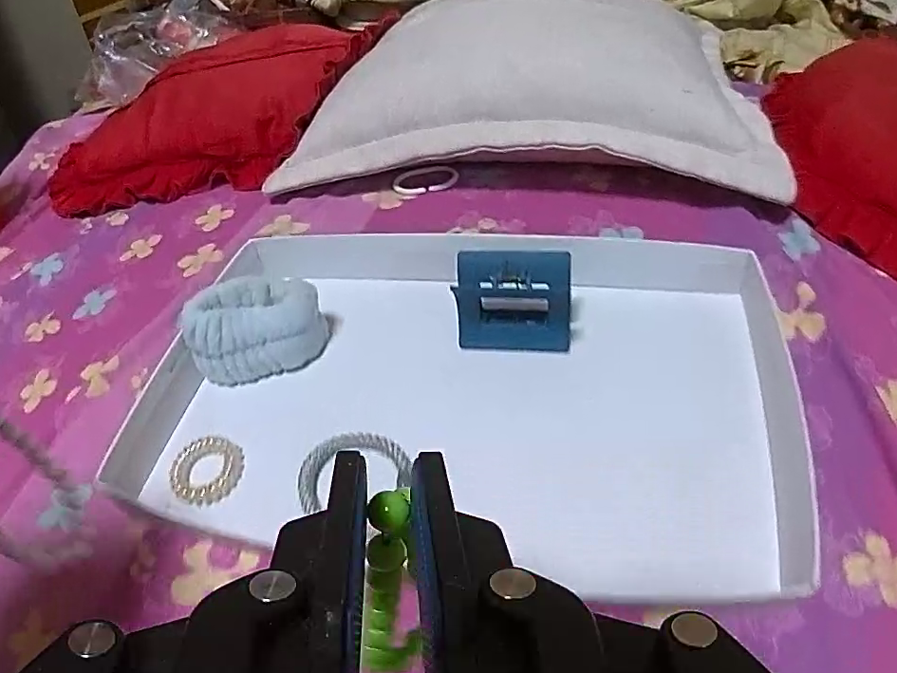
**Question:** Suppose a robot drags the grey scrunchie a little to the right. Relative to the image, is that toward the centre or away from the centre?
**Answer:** toward the centre

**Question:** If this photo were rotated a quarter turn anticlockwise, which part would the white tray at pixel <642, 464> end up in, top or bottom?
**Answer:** top

